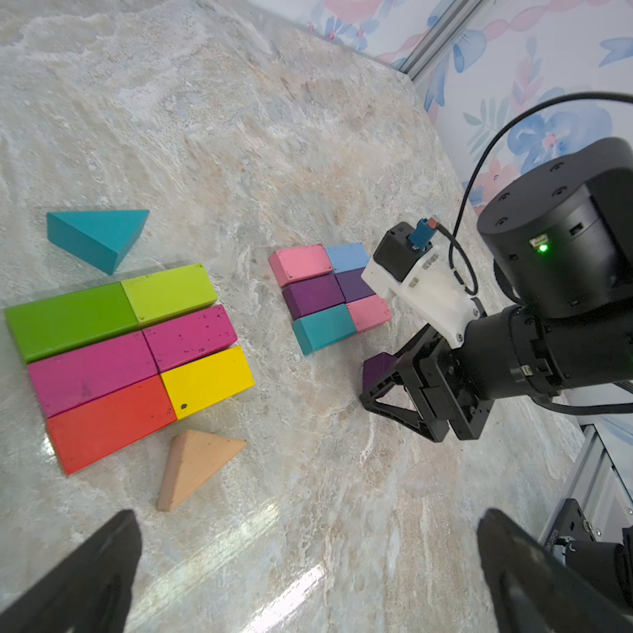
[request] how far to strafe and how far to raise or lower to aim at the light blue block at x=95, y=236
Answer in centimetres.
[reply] left 13.1 and up 3.4
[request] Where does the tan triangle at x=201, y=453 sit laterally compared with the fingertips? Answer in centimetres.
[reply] left 6.5
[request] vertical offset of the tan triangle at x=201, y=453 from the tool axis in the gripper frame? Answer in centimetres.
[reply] down 7.1
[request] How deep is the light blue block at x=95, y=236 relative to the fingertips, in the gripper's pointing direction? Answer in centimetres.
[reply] 15.2
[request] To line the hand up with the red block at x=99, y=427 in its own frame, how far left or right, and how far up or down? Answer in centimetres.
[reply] left 11.7 and down 4.9
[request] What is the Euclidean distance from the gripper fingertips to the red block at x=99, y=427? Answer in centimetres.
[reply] 15.4
